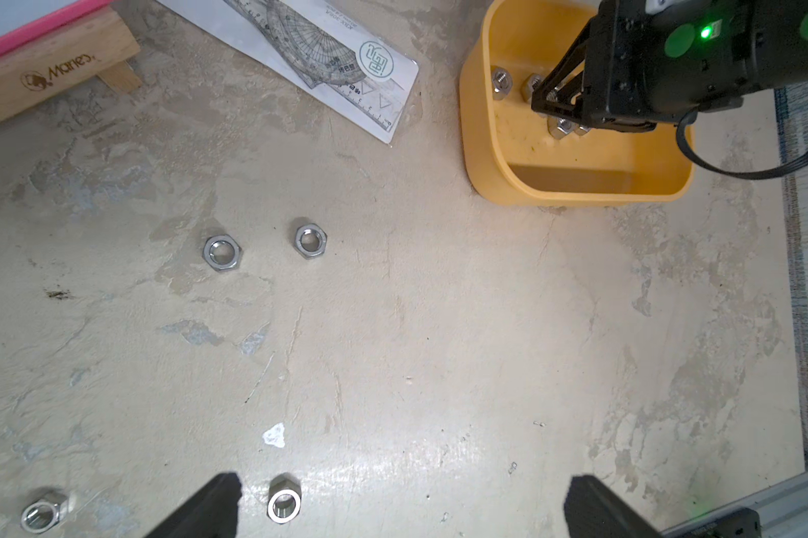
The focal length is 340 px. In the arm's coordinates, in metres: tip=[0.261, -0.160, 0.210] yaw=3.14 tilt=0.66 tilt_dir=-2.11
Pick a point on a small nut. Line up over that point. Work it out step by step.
Small nut: at (286, 489)
Where the gripper would land: (322, 386)
Gap right in the image ≈ -0.025 m
Gap up in the image ≈ -0.069 m
Image right, in the arm's axes = (cos(yaw), sin(yaw)) = (cos(3.14), sin(3.14)) = (-1.000, 0.002)
Image up, in the arm's axes = (-sin(yaw), cos(yaw)) = (-0.002, -1.000)
Move = gap right × image right + gap up × image up = -0.025 × (-1.000, 0.002) + (-0.069) × (-0.002, -1.000) = (0.025, 0.069) m
New position = tip + move = (0.261, -0.160) + (0.025, 0.069) = (0.286, -0.091) m
Length of the move = √(0.025² + 0.069²) = 0.073 m
Lined up to begin with (within 0.02 m)? 0.073 ≥ 0.02, so no
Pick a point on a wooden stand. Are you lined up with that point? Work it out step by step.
Wooden stand: at (85, 49)
Where the gripper would land: (322, 386)
Gap right in the image ≈ -0.136 m
Gap up in the image ≈ 0.186 m
Image right, in the arm's axes = (cos(yaw), sin(yaw)) = (cos(3.14), sin(3.14)) = (-1.000, 0.002)
Image up, in the arm's axes = (-sin(yaw), cos(yaw)) = (-0.002, -1.000)
Move = gap right × image right + gap up × image up = -0.136 × (-1.000, 0.002) + 0.186 × (-0.002, -1.000) = (0.136, -0.186) m
New position = tip + move = (0.261, -0.160) + (0.136, -0.186) = (0.397, -0.346) m
Length of the move = √(0.136² + (-0.186)²) = 0.230 m
Lined up (within 0.02 m)? 0.230 ≥ 0.02, so no
